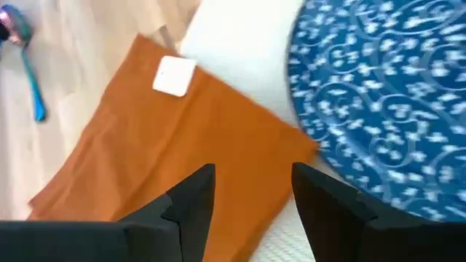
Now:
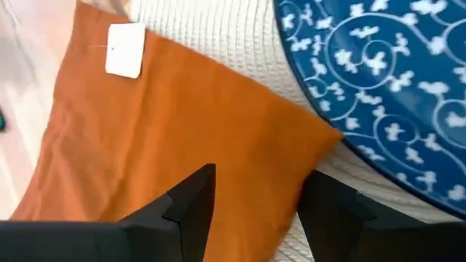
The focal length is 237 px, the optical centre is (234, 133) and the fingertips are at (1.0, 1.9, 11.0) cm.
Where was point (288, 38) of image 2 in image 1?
[293, 89]
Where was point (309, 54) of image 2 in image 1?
[304, 100]
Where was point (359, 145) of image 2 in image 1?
[327, 157]
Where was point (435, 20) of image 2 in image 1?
[378, 92]
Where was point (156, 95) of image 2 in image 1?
[194, 113]
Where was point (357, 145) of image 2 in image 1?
[326, 157]
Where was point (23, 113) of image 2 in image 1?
[67, 109]
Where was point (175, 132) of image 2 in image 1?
[205, 138]
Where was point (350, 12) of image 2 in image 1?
[330, 79]
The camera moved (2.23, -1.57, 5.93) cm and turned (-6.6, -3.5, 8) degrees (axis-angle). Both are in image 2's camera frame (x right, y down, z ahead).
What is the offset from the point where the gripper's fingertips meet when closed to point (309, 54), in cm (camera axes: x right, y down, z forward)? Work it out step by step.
Same point in image 1: (304, 100)
Lens distortion: small
Corrected for the turn = (304, 100) rotated by (6.6, 3.5, -8) degrees = (315, 60)
Shift in x = 315 - 309 = 6 px, too small to triangulate
Depth ≈ 10.1 cm
Right of the camera = (x - centre x) * depth / focal length = (309 - 234) * 10.1 / 237 = 3.2 cm
Down from the camera = (y - centre y) * depth / focal length = (54 - 133) * 10.1 / 237 = -3.4 cm
Offset = (right, down, depth) - fingertips = (3.2, -3.4, 10.1) - (1.0, 1.9, 11.0) = (2.2, -5.3, -0.9) cm
Is that point where the fingertips would close? no
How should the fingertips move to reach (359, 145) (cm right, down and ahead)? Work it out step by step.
Same point in image 1: (327, 157)
Lens distortion: small
Corrected for the turn = (327, 157) rotated by (6.6, 3.5, -8) degrees = (345, 115)
Shift in y = 115 - 145 = -30 px
Pixels from centre = 115 - 133 = -18 px
Depth = (focal length * move down - pixels from centre * move ahead) / shift = (237 * (-1.57) - (-18) * 5.93) / (-30) = (-372.09 - (-106.74)) / (-30) = -265.35 / (-30) = 8.8 cm
Right of the camera = (x - centre x) * depth / focal length = (359 - 234) * 8.8 / 237 = 4.6 cm
Down from the camera = (y - centre y) * depth / focal length = (145 - 133) * 8.8 / 237 = 0.4 cm
Offset = (right, down, depth) - fingertips = (4.6, 0.4, 8.8) - (1.0, 1.9, 11.0) = (3.6, -1.5, -2.2) cm
Is that point where the fingertips would close? no
